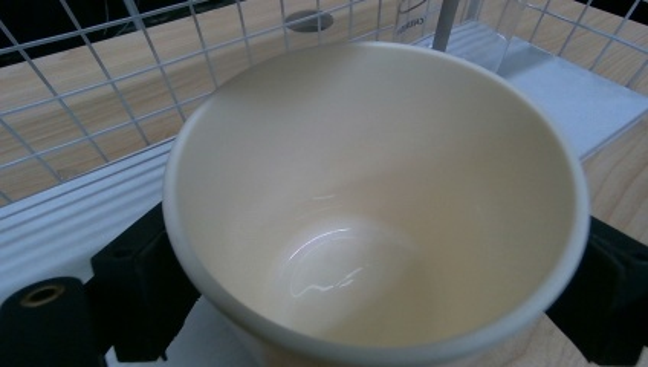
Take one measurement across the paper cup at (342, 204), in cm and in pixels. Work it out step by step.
Actual size ≈ 8.3 cm
Endpoints: (162, 204), (587, 204)
Size in the image = 587 − 162 = 425 px
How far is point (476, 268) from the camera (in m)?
0.09
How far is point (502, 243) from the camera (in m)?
0.09
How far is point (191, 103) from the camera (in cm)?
25.2
